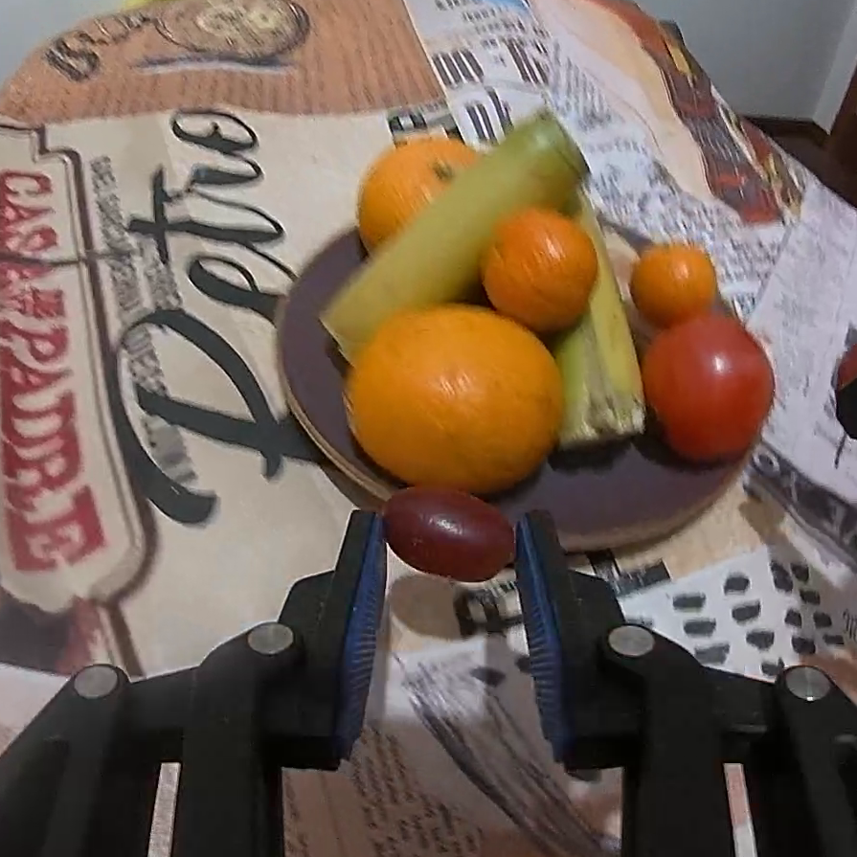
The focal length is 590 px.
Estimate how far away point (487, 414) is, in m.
0.157
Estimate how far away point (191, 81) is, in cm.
33.6
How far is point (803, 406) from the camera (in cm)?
23.6
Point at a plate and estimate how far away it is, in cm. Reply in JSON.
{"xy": [310, 347], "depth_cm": 20.9}
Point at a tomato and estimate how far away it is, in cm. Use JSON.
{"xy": [708, 385], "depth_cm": 17.3}
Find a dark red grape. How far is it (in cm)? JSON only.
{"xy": [449, 533], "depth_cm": 11.5}
